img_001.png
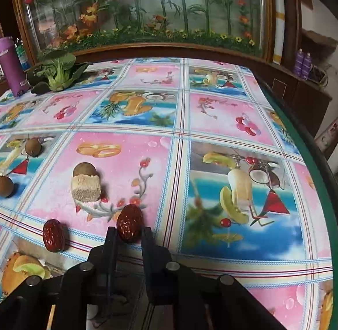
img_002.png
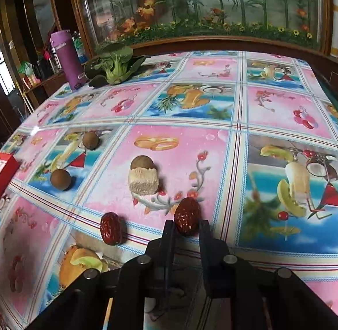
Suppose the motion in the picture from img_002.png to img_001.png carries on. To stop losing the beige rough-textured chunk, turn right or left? Left.
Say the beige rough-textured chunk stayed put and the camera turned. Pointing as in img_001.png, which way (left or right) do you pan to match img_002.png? Left.
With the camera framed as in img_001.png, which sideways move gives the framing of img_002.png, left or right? Left.
